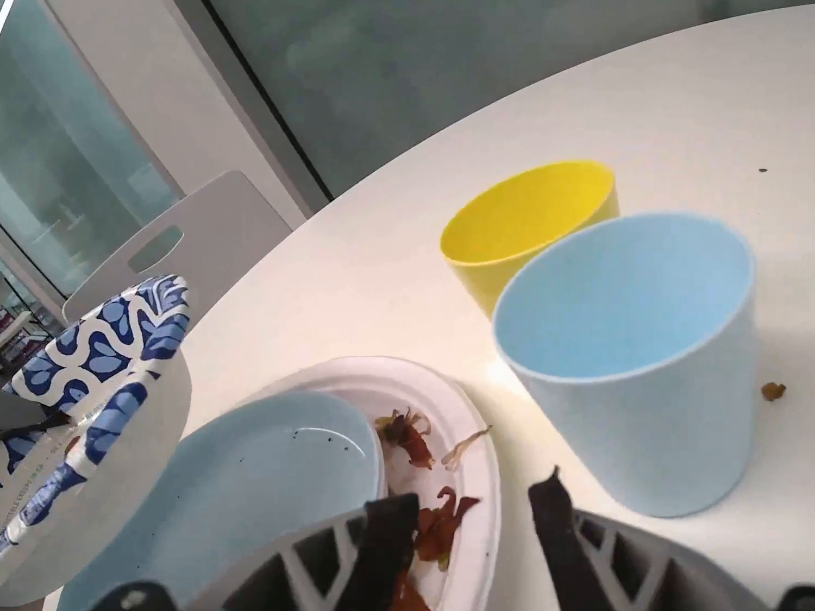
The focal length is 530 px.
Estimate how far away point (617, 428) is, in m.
0.142
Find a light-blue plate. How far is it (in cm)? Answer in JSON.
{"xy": [288, 460], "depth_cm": 27.1}
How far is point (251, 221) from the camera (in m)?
1.060
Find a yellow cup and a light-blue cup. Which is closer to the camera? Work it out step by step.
Yellow cup: pixel (549, 202), depth ~ 24.0 cm
Light-blue cup: pixel (627, 326), depth ~ 19.6 cm
Comparison: 19.6 < 24.0
Closer to the camera: light-blue cup
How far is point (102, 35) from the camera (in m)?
1.084
